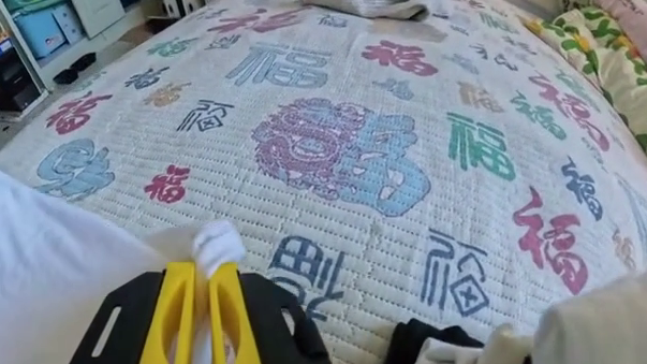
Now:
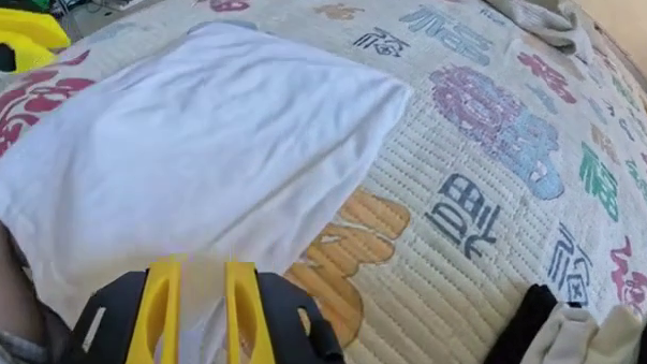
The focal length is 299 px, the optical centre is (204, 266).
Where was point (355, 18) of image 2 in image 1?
[181, 97]
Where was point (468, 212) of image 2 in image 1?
[305, 275]
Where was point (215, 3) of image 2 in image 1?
[60, 124]
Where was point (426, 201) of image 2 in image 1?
hidden
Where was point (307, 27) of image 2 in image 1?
[136, 127]
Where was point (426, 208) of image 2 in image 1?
hidden
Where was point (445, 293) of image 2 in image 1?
out of view
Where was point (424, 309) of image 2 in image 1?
out of view
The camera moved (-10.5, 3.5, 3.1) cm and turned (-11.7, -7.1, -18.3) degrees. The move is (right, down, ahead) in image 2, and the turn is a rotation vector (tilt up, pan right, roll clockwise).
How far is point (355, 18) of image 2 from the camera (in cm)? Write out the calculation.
Match in image 1: (181, 97)
Lens distortion: too large to triangulate
Depth ~ 29.4 cm
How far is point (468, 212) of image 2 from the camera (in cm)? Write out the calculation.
Match in image 1: (305, 275)
Lens distortion: too large to triangulate
Depth ~ 18.5 cm
